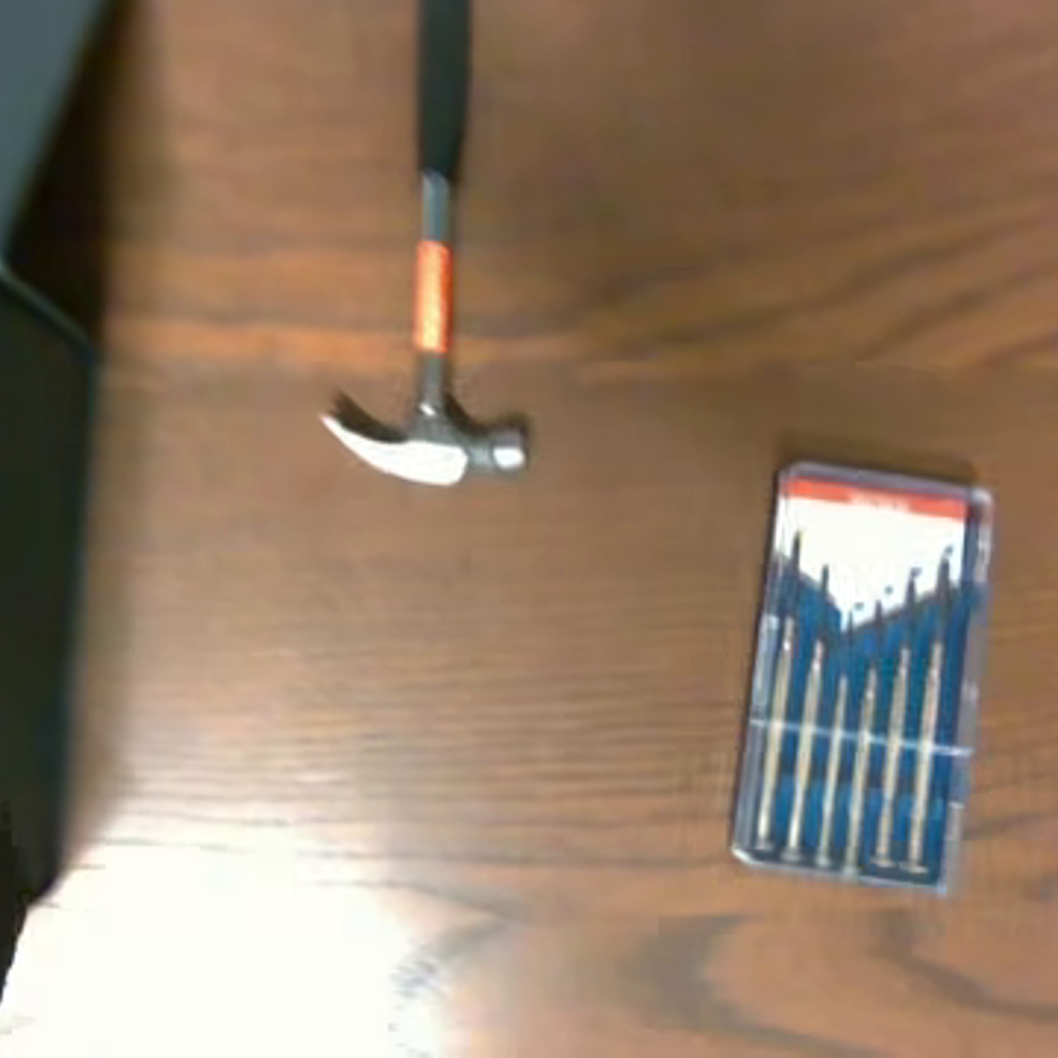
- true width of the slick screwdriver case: 74 mm
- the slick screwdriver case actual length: 135 mm
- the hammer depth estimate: 322 mm
